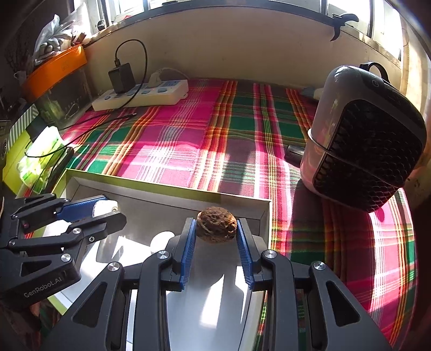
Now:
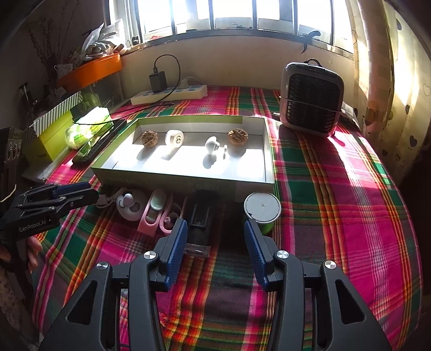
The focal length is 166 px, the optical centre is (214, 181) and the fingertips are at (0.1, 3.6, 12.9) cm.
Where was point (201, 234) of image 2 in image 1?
out of view
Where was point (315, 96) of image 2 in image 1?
[376, 154]
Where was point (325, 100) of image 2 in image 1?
[390, 163]
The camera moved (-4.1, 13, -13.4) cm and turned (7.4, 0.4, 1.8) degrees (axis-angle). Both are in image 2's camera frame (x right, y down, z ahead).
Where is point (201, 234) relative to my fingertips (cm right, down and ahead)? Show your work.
Same point in image 1: out of view, so can't triangulate
Estimated depth ≈ 13.9 cm
Right of the camera ≈ -1.1 cm
Down from the camera ≈ 4.6 cm
Offset = (right, down, depth) - fingertips = (-1.1, 4.6, 13.9) - (0.1, 3.6, 12.9) = (-1.2, 1.0, 1.0) cm
Would the fingertips close on that exact spot? maybe
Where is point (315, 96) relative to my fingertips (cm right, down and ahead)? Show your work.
Same point in image 1: (376, 154)
Lens distortion: too large to triangulate
Estimated depth ≈ 21.4 cm
Right of the camera ≈ 17.1 cm
Down from the camera ≈ -14.2 cm
Offset = (right, down, depth) - fingertips = (17.1, -14.2, 21.4) - (0.1, 3.6, 12.9) = (17.0, -17.8, 8.5) cm
Would the fingertips close on that exact spot? no
